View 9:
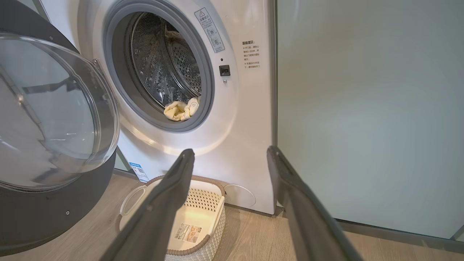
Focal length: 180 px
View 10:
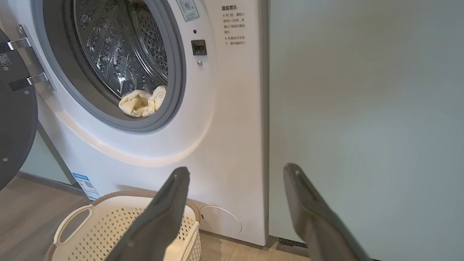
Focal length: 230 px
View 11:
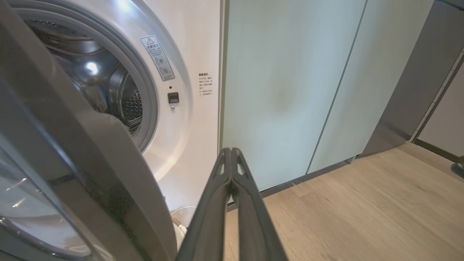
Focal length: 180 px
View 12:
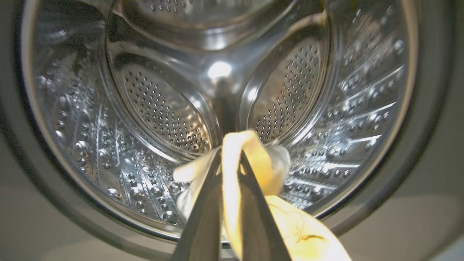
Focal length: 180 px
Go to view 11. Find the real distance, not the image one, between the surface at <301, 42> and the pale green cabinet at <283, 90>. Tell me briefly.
They're about 0.121 m apart.
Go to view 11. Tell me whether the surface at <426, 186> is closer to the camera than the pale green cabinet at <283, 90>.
no
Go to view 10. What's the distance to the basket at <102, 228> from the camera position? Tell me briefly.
0.571 m.
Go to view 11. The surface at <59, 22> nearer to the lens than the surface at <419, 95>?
yes
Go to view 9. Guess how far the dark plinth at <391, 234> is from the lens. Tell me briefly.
About 0.453 m.
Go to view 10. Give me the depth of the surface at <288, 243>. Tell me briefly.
About 0.554 m from the camera.
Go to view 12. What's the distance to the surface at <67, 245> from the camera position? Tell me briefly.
0.141 m.
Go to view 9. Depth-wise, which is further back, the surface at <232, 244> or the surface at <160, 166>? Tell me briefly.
It would be the surface at <160, 166>.
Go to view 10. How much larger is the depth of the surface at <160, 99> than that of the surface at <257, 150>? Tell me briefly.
The gap is 0.127 m.
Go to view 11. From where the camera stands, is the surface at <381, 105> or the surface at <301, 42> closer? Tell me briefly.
It looks like the surface at <301, 42> is nearer.
